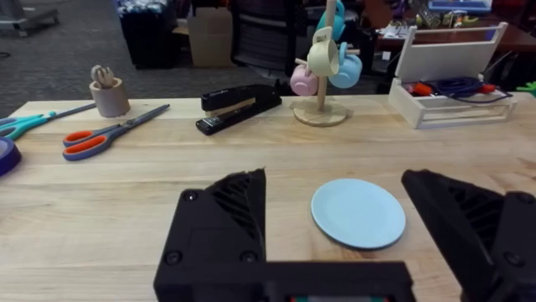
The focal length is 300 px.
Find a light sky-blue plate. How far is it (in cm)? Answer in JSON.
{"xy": [358, 212], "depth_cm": 38.4}
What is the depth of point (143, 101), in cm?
64.7
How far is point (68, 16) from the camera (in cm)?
487.4
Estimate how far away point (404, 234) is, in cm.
36.2
